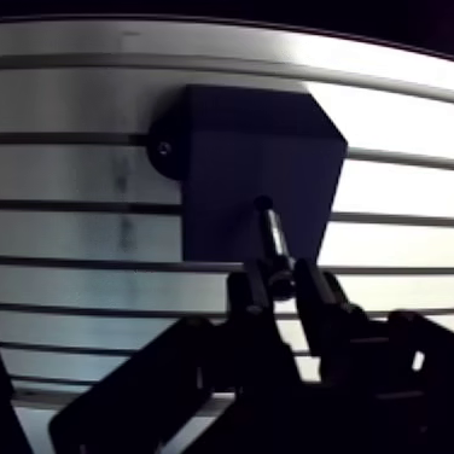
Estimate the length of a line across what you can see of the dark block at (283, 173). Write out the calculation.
Real span ≈ 7.4 cm
Opposite edges: (184, 173), (338, 173)
Apparent span = 338 − 184 = 154 px
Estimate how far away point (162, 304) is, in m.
0.36
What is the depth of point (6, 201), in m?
0.30
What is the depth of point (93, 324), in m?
0.37
